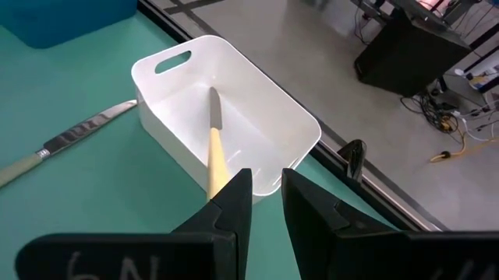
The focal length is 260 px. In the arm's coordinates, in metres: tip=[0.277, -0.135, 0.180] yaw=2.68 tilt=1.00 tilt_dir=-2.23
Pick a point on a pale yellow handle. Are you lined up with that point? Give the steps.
Pale yellow handle: pixel (217, 168)
Going straight down, the gripper lands at: (203, 260)
Error right in the image ≈ -0.004 m
Error up in the image ≈ 0.068 m
Image right, in the arm's axes = (cos(yaw), sin(yaw)) = (cos(2.68), sin(2.68)) = (-0.895, 0.445)
Image up, in the arm's axes = (-sin(yaw), cos(yaw)) = (-0.445, -0.895)
Move = error right · image right + error up · image up = -0.004 · (-0.895, 0.445) + 0.068 · (-0.445, -0.895) = (-0.027, -0.063) m
Target = tip + move = (0.277, -0.135) + (-0.027, -0.063) = (0.250, -0.198) m
Length of the move = √((-0.027)² + (-0.063)²) = 0.069 m
Lined up (within 0.02 m)? 0.069 ≥ 0.02, so no
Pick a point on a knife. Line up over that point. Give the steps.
Knife: pixel (87, 127)
Going straight down, the gripper lands at: (203, 260)
Error right in the image ≈ -0.145 m
Error up in the image ≈ 0.130 m
Image right, in the arm's axes = (cos(yaw), sin(yaw)) = (cos(2.68), sin(2.68)) = (-0.895, 0.445)
Image up, in the arm's axes = (-sin(yaw), cos(yaw)) = (-0.445, -0.895)
Move = error right · image right + error up · image up = -0.145 · (-0.895, 0.445) + 0.130 · (-0.445, -0.895) = (0.072, -0.181) m
Target = tip + move = (0.277, -0.135) + (0.072, -0.181) = (0.349, -0.316) m
Length of the move = √(0.072² + (-0.181)²) = 0.195 m
Lined up to begin with (within 0.02 m)? 0.195 ≥ 0.02, so no
